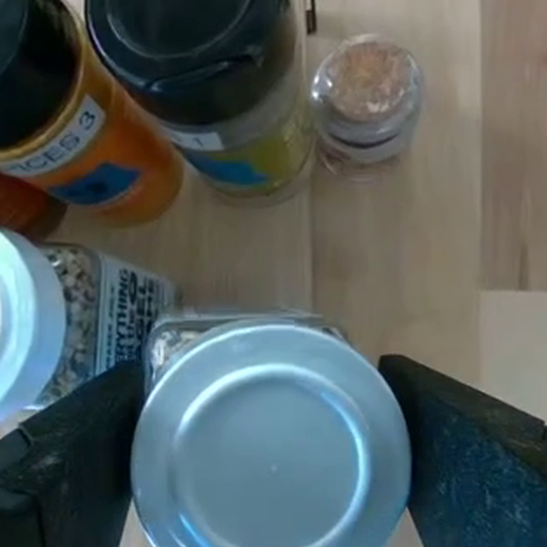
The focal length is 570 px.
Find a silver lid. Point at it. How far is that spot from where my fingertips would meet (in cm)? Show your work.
Where the fingertips would meet: pixel (267, 382), depth ≈ 11.0 cm
Silver lid: pixel (272, 453), depth ≈ 8.8 cm
Forward = object depth - fingertip depth = 8.8 - 11.0 = -2.2 cm
Right of the fingertips ≈ -0.1 cm
Down from the fingertips ≈ 0.7 cm
Total distance = sqrt(forward^2 + right^2 + down^2) = sqrt((-2.2)^2 + (-0.1)^2 + 0.7^2) = 2.3 cm
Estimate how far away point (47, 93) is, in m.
0.131
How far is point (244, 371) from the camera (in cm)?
8.7
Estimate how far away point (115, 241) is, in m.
0.224
